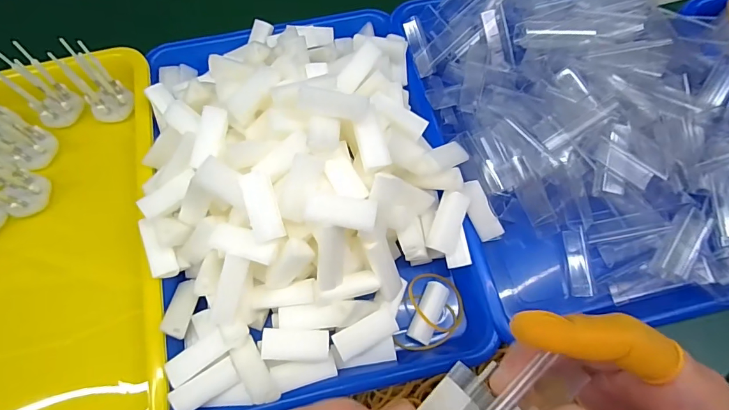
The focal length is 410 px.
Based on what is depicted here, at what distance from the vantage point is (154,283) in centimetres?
29.0

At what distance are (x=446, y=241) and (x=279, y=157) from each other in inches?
5.36

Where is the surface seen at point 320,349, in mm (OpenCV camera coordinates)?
(-31, 99, 279)

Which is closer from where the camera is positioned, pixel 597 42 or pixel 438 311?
pixel 438 311

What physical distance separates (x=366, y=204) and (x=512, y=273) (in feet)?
0.488

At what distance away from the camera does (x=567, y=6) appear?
0.384 meters

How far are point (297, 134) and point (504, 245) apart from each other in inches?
7.54

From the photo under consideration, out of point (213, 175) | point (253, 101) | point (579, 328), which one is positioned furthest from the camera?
point (253, 101)

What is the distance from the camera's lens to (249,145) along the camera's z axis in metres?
0.277

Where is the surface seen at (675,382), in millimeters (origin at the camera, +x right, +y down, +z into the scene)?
(119, 69, 166)

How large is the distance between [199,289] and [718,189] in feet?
1.333

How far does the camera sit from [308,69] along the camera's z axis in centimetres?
31.1

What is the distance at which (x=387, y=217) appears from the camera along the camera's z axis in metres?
0.283

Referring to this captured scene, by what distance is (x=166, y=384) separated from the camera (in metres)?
0.268

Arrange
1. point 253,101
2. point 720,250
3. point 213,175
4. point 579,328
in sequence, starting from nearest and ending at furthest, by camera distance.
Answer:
point 579,328 → point 213,175 → point 253,101 → point 720,250

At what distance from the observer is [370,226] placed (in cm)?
26.0

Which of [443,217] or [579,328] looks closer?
[579,328]

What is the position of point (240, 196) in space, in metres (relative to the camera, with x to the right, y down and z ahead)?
(-0.082, -0.005, 0.265)

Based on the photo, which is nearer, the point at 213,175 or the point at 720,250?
the point at 213,175

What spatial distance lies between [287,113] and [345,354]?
169 mm

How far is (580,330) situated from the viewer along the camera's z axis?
16.7 cm

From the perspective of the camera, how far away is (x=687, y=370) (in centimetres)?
16.6

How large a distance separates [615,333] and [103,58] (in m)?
0.417
